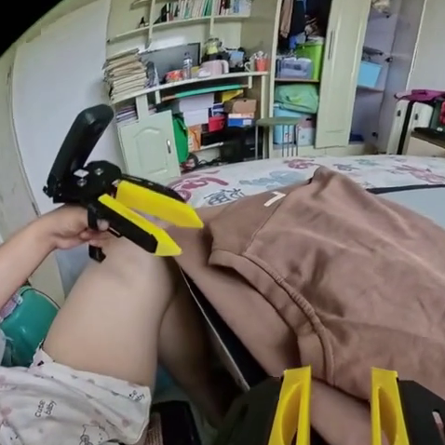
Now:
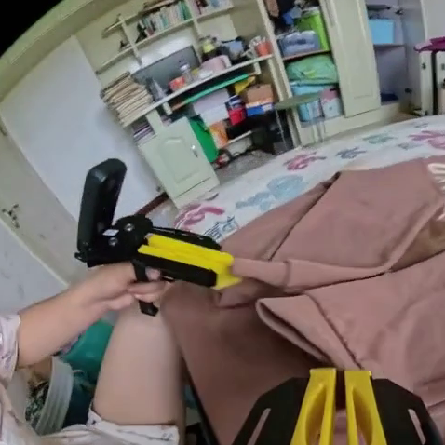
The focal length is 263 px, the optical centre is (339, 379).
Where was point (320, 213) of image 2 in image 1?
[337, 198]
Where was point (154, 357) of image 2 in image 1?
[136, 297]
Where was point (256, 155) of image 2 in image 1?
[223, 166]
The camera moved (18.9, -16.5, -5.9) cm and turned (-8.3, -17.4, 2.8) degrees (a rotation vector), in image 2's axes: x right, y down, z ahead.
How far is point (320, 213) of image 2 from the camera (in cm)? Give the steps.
Match in image 1: (337, 198)
Lens distortion: too large to triangulate
Depth by eye: about 58.0 cm
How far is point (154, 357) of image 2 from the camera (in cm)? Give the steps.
Match in image 1: (136, 297)
Lens distortion: too large to triangulate
Depth by eye: about 57.8 cm
